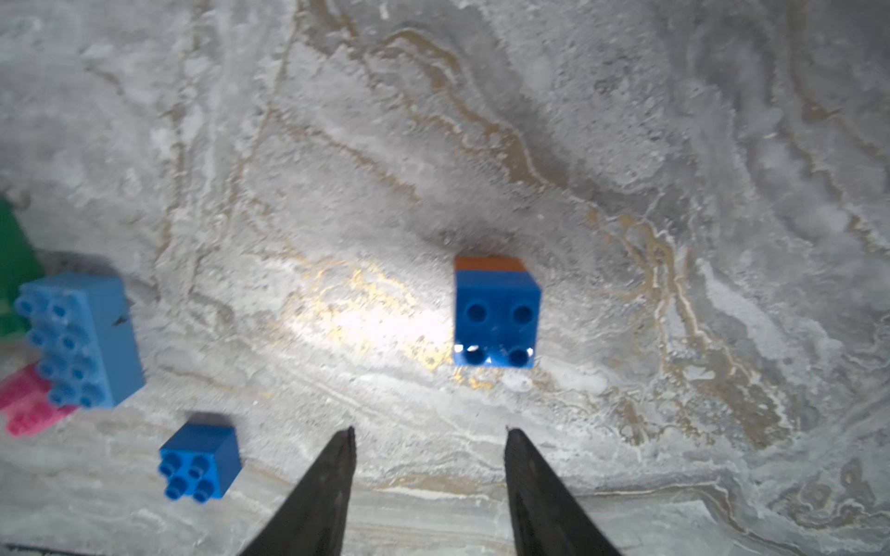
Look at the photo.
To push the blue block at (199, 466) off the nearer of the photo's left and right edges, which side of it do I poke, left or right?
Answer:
right
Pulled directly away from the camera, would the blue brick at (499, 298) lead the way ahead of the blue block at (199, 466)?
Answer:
no
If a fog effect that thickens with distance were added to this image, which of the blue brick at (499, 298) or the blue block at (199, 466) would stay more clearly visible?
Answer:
the blue brick
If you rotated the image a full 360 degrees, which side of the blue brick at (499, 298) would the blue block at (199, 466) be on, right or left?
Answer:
left
